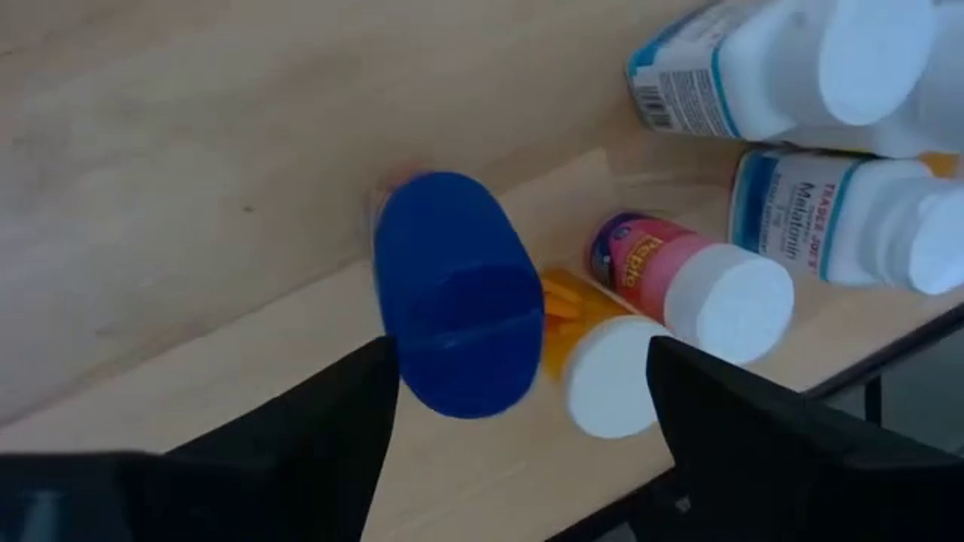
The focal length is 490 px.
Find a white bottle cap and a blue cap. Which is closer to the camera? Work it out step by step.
White bottle cap: at (851, 51), depth ~ 12.6 cm
Blue cap: at (457, 277), depth ~ 10.6 cm
Compare the depths: 10.6 < 12.6
Closer to the camera: blue cap
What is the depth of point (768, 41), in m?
0.14
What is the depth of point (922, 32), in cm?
13.1
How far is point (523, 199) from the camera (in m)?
0.21
